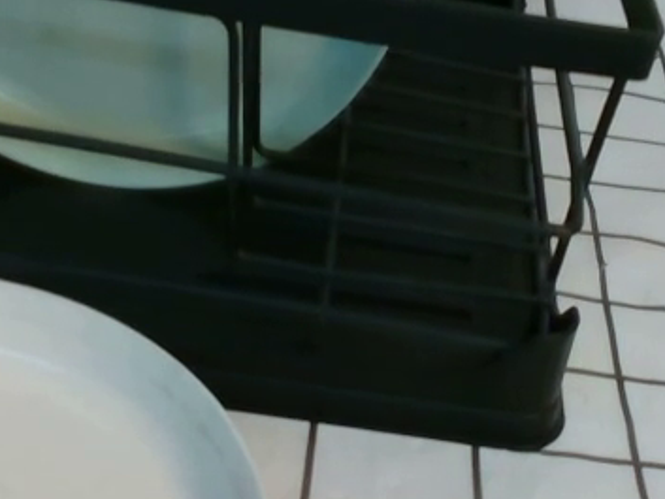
Query: i need the depth for pixel <223, 492>
Use inches. Write numbers in words.
Result: Eleven inches
Query: Depth estimate for pixel <513, 76>, please. Use inches. Write numbers in words.
Result: Nineteen inches
Query: what is distance between pixel <539, 435> and pixel <210, 287>
Use inches. Write numbers in words.
Result: Four inches
Query: Can you tell if the rack located at <375, 326> is closer to the camera than pixel <573, 4>? Return a boolean.
Result: True
Query: Can you estimate how far pixel <223, 492> is from the rack located at <375, 326>? Use inches. Write numbers in words.
Result: Three inches
Query: Now find how far pixel <19, 16> is from pixel <95, 174>. Use inches. Write numbers in words.
Result: Two inches
